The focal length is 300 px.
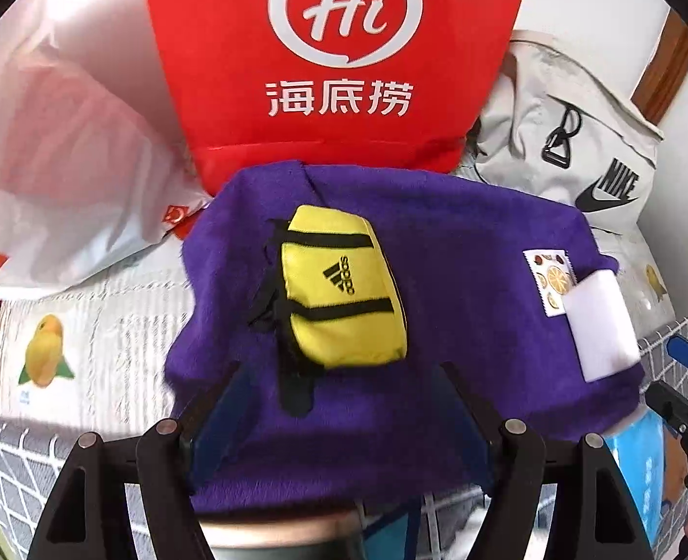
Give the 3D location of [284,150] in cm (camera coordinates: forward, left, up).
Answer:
(20.5, 4.4, 9.6)

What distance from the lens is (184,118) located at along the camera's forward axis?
0.541 ft

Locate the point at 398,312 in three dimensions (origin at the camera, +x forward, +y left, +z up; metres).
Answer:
(0.172, -0.031, -0.019)

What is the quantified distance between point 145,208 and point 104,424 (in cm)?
16.0

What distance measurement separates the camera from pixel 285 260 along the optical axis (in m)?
0.171

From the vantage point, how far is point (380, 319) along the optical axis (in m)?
0.165

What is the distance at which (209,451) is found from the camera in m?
0.068

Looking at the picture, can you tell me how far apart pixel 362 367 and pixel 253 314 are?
0.073 m

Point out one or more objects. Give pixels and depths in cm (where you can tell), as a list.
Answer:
- white plastic bag (53, 168)
- fruit sticker card (548, 280): 22.5 cm
- purple fuzzy towel (443, 251): 22.6 cm
- red paper bag (336, 61): 14.6 cm
- grey Nike bag (590, 144)
- white sponge block (602, 329)

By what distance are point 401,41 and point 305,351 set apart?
18.8cm

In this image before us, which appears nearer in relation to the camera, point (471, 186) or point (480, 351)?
point (480, 351)

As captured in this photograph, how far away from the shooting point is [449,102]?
179 mm

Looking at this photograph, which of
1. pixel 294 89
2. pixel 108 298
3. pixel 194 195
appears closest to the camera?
pixel 294 89

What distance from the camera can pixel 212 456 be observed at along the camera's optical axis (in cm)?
6.9

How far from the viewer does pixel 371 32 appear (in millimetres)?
130

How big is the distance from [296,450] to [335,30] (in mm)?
239

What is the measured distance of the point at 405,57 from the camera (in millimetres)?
146

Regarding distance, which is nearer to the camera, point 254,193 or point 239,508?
point 239,508
